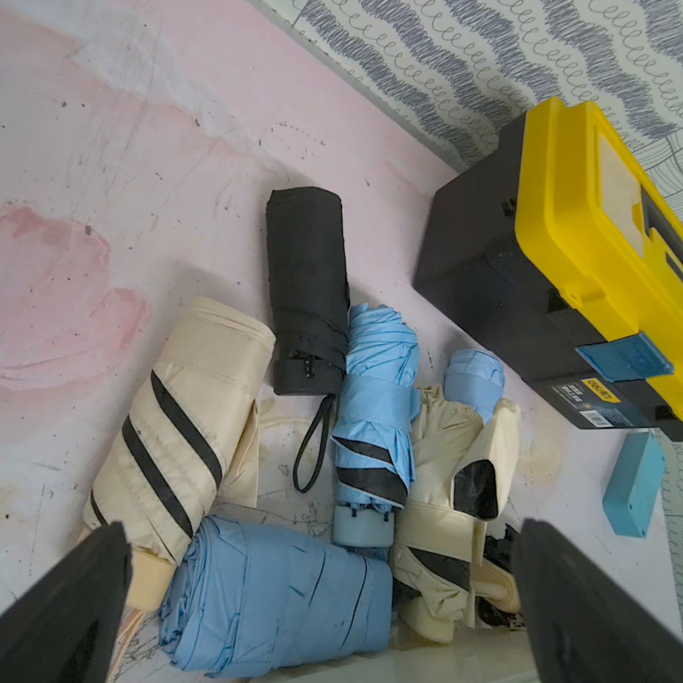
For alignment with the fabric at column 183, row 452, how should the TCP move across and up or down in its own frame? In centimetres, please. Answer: 7.8 cm to the left, 9.1 cm down.
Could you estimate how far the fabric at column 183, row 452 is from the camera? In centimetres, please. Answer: Approx. 24.3 cm.
